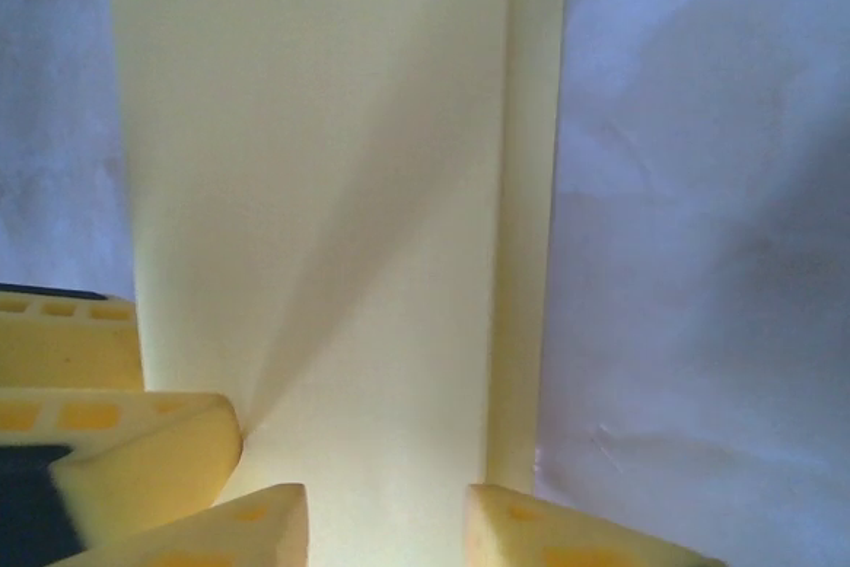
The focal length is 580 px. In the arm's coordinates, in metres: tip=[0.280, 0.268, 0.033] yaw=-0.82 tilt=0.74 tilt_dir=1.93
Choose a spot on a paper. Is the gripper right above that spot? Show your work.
Paper: pixel (314, 94)
Spot straight below the gripper: (449, 470)
Error right in the picture ≈ -0.024 m
Error up in the picture ≈ 0.069 m
Picture right, in the arm's axes = (cos(yaw), sin(yaw)) = (cos(-0.82), sin(-0.82)) = (0.682, -0.731)
Picture up, in the arm's axes = (-sin(yaw), cos(yaw)) = (0.731, 0.682)
Move = error right × picture right + error up × picture up = -0.024 × (0.682, -0.731) + 0.069 × (0.731, 0.682) = (0.034, 0.065) m
New position = tip + move = (0.280, 0.268) + (0.034, 0.065) = (0.314, 0.333) m
Distance to move = √(0.034² + 0.065²) = 0.073 m
Lined up (within 0.02 m)? 0.073 ≥ 0.02, so no
